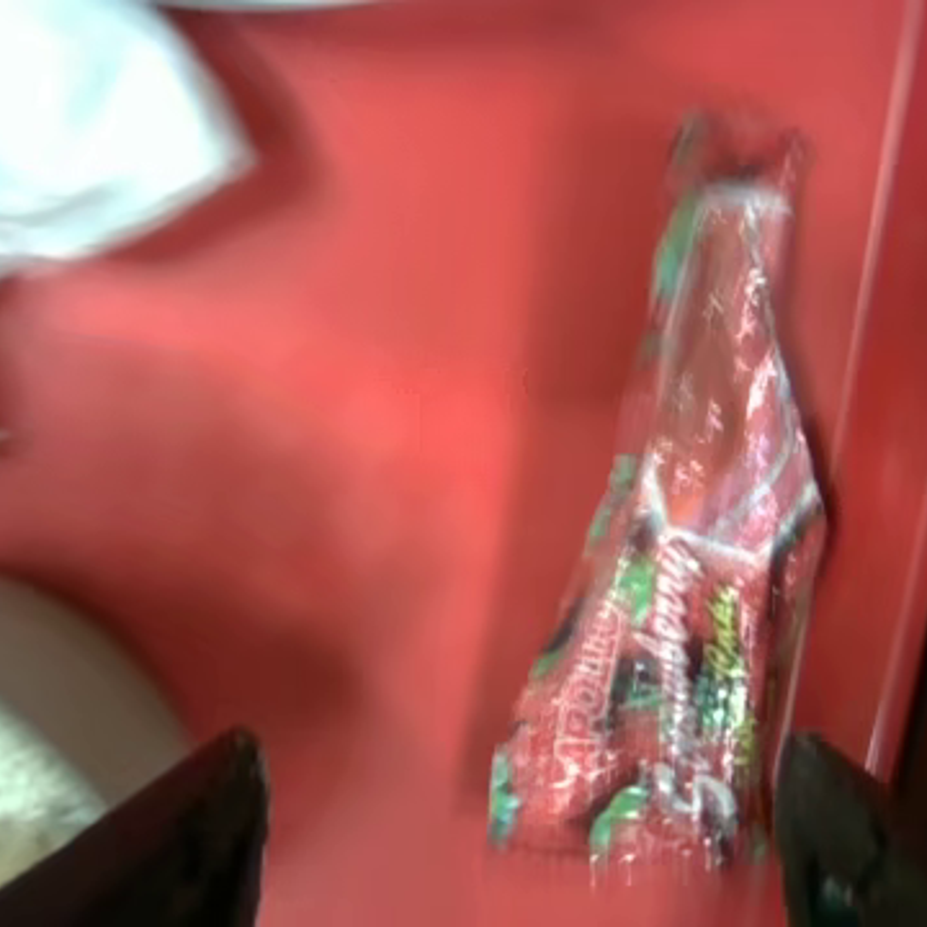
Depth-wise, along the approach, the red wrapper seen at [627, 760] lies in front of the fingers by 1.7 in.
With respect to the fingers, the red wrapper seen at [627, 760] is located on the right.
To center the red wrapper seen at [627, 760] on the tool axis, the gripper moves 0.8 in to the right and 1.6 in down.
